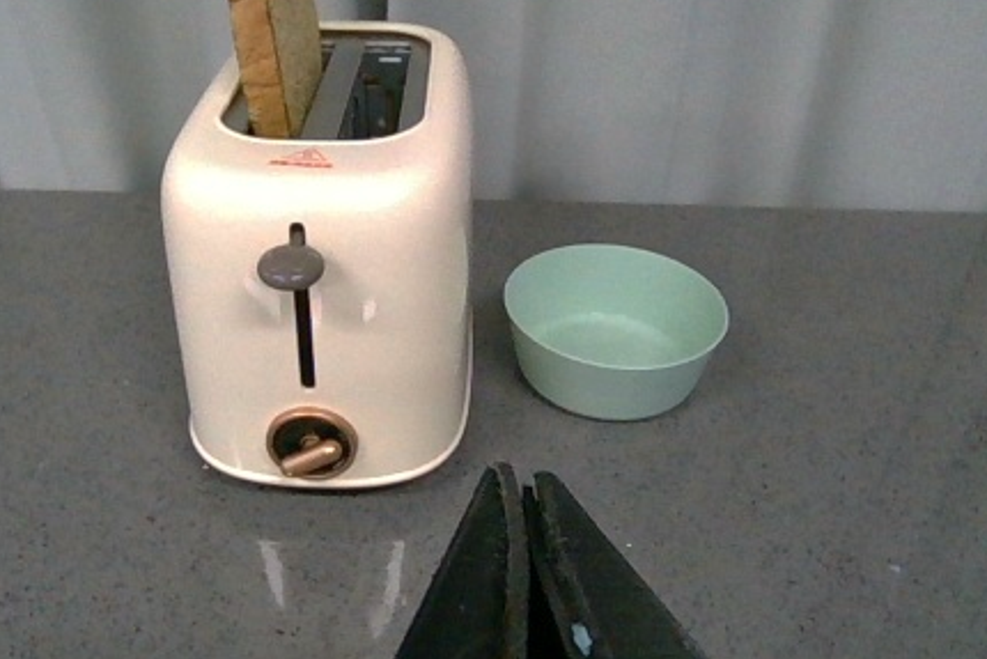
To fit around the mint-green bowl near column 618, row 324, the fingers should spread 11.3 cm.
